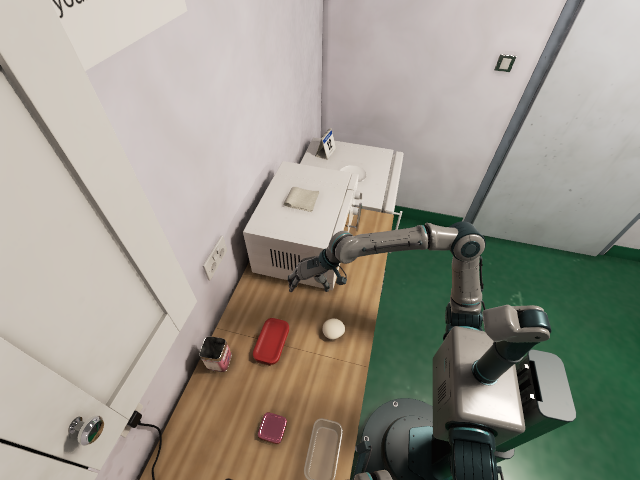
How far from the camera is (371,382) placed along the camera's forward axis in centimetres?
200.8

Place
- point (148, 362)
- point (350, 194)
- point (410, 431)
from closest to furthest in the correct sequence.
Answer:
point (148, 362) < point (350, 194) < point (410, 431)

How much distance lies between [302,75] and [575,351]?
7.683 feet

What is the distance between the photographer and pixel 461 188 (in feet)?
8.419

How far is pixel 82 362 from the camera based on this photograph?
43.8 centimetres

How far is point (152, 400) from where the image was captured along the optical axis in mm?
1014

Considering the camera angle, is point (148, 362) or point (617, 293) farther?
point (617, 293)

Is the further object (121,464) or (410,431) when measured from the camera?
(410,431)

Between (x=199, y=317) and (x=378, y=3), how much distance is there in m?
1.838

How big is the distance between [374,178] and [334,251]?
1071mm

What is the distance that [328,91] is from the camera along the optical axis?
89.71 inches

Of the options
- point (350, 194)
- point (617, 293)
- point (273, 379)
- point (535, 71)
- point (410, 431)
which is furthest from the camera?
point (617, 293)

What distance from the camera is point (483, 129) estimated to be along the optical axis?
2.202 m

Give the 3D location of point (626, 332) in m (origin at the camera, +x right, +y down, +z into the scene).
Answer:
(2.010, 0.607, 2.241)

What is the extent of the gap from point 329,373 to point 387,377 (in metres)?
0.974

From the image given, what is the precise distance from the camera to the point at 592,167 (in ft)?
7.062

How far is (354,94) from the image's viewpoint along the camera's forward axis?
2.249m

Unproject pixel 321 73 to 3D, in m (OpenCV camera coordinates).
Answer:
(0.010, -1.070, 2.197)

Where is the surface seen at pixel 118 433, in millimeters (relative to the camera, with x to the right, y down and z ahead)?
(-310, 298, 526)

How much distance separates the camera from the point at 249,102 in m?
1.253

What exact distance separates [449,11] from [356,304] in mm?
1610

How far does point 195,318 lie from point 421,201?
2088mm

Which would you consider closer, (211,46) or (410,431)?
(211,46)
